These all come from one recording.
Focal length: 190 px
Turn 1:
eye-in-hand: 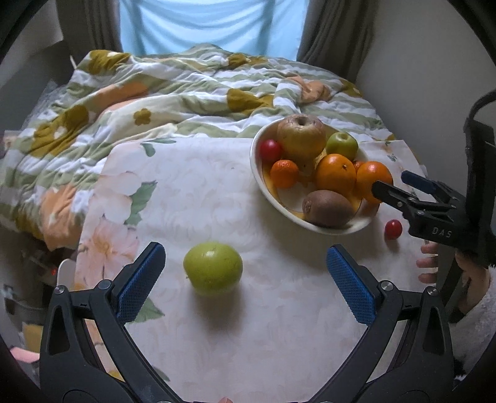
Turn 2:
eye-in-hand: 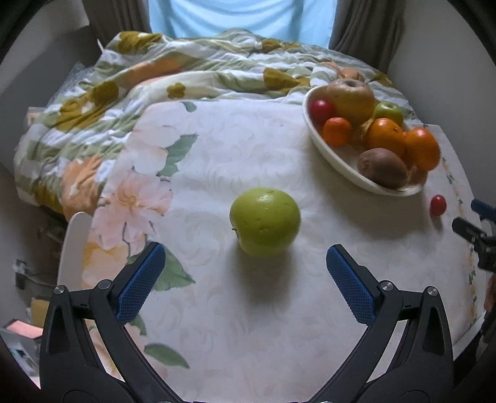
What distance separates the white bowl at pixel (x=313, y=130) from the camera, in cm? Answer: 19
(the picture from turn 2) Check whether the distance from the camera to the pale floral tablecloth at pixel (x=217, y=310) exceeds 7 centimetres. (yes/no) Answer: yes
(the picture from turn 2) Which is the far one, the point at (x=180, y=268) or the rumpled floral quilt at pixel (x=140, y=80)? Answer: rumpled floral quilt at pixel (x=140, y=80)
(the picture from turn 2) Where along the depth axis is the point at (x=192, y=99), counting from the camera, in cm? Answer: 55
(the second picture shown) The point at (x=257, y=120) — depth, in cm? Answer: 24
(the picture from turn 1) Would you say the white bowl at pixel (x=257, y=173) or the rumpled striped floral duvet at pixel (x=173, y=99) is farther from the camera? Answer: rumpled striped floral duvet
